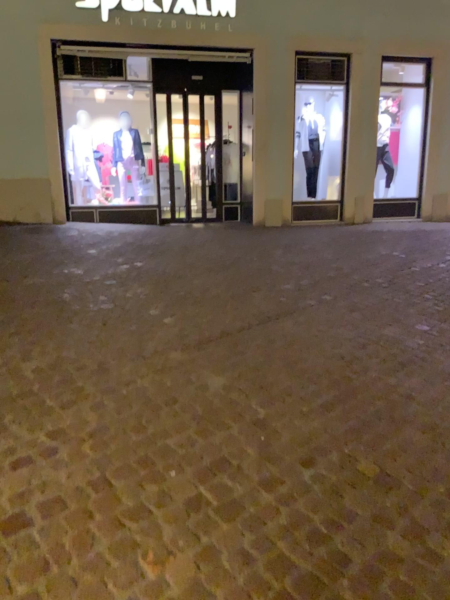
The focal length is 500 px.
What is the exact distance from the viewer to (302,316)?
3834 millimetres

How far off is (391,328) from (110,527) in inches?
102

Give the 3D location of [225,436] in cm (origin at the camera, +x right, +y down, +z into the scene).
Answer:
(0, 67, 233)

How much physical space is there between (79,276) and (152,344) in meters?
1.58

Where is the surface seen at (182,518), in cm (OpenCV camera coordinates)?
(-15, 83, 185)

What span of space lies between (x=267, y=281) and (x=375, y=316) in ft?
3.60

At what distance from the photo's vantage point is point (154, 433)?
2320mm

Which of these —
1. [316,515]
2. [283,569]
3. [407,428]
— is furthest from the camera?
[407,428]

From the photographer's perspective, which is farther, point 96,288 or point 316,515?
point 96,288

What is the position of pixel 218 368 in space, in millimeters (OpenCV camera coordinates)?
(-37, 447, 2996)

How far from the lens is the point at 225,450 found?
223cm

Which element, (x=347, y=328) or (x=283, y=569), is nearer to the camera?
(x=283, y=569)

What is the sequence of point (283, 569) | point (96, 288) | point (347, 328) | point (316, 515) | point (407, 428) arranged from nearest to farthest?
point (283, 569) < point (316, 515) < point (407, 428) < point (347, 328) < point (96, 288)

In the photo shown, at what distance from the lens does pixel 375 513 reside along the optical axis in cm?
193

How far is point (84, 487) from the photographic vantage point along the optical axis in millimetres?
1957

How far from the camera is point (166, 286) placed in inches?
172

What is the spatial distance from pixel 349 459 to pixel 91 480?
111 centimetres

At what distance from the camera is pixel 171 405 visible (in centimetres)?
257

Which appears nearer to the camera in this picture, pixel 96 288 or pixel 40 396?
pixel 40 396

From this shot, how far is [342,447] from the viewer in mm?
2303

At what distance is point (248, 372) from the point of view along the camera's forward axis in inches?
116

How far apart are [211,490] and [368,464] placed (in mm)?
717

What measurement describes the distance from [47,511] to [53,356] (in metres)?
1.29
